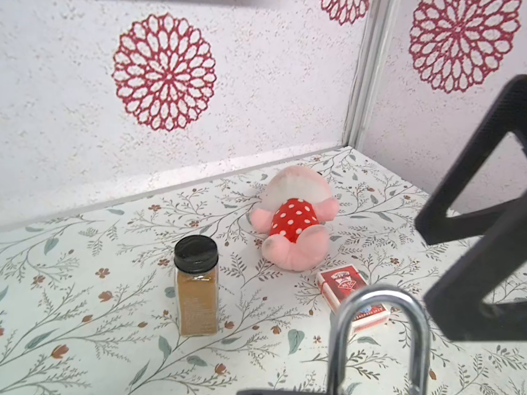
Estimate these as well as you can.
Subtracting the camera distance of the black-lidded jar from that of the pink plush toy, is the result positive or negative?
positive
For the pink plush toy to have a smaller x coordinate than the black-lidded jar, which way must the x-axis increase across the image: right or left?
left
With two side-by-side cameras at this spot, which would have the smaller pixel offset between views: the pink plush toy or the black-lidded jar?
the pink plush toy
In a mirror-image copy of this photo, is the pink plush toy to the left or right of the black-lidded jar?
left
